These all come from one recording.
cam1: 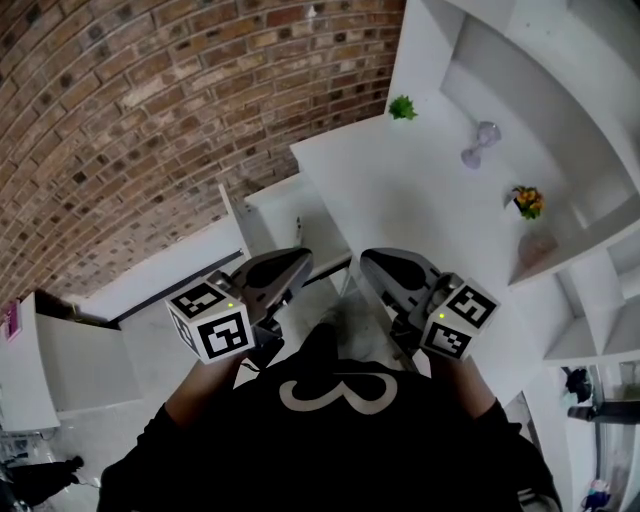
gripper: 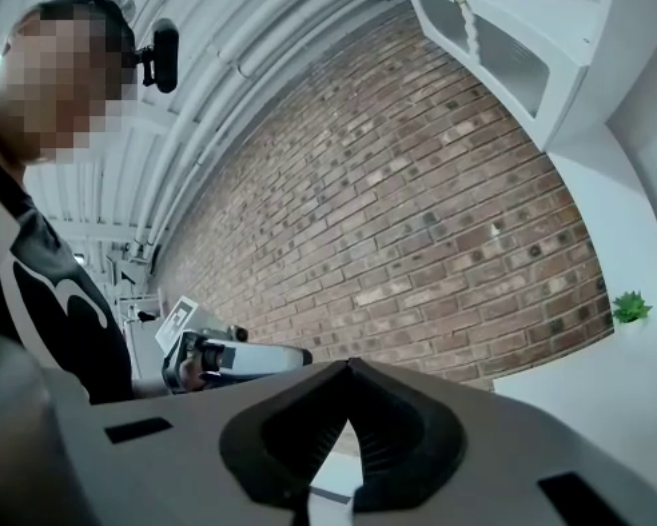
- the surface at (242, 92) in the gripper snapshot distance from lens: 1206 millimeters
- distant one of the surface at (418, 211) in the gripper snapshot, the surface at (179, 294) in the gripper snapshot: the surface at (179, 294) in the gripper snapshot
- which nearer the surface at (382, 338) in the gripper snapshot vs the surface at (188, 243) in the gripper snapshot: the surface at (382, 338) in the gripper snapshot
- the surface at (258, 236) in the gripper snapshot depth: 1149 millimeters
